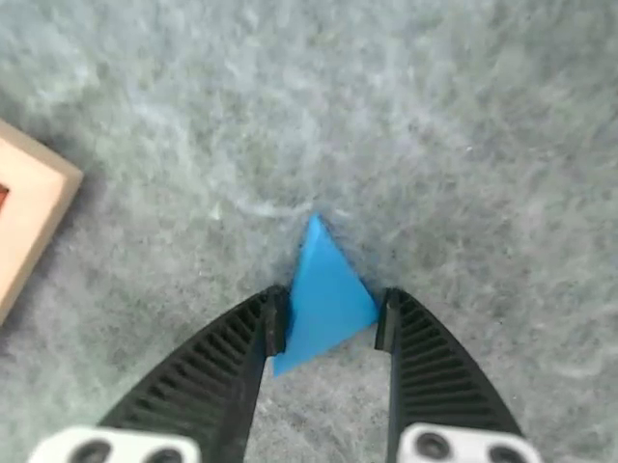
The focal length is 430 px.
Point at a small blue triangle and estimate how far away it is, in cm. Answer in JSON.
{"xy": [323, 280], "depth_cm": 10.9}
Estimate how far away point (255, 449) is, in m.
0.134
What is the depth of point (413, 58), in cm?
10.1
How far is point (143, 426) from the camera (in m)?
0.077
